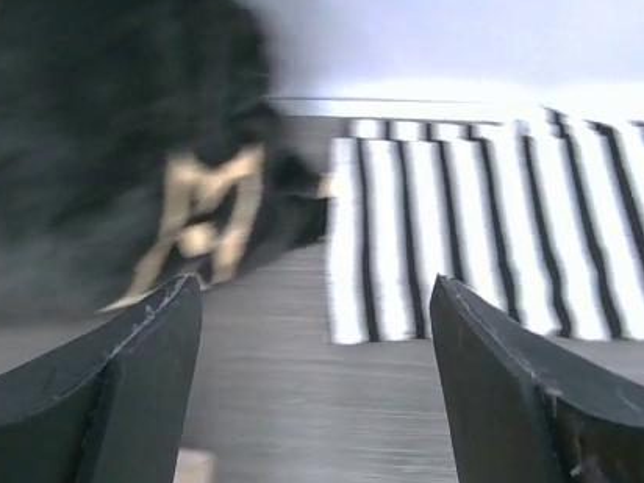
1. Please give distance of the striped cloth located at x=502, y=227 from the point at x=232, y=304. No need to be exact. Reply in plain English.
24 centimetres or so.
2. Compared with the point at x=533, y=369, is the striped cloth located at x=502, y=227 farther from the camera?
yep
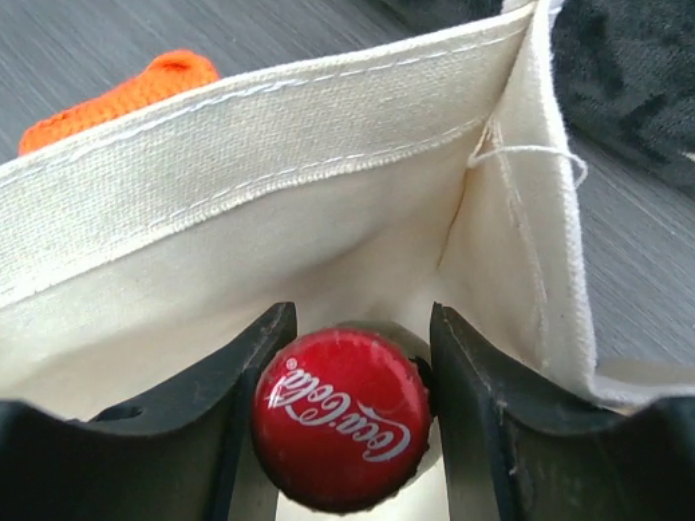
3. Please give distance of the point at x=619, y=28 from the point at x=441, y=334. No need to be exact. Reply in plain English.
16 centimetres or so.
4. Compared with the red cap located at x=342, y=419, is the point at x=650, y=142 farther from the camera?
yep
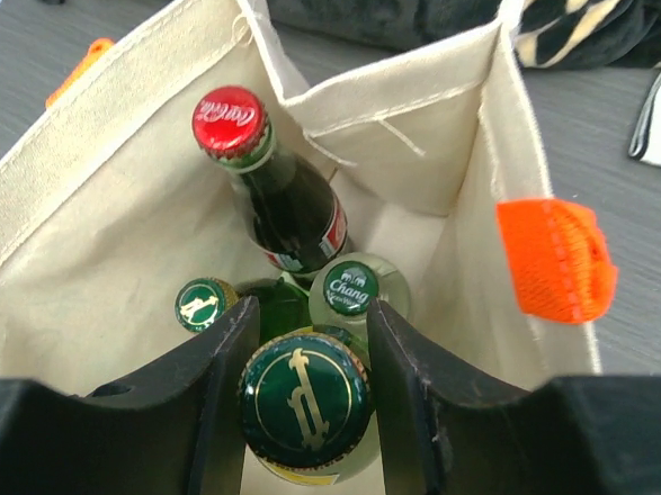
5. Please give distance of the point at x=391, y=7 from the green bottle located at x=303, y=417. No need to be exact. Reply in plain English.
31 centimetres or so.
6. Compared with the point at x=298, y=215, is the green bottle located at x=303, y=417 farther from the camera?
nope
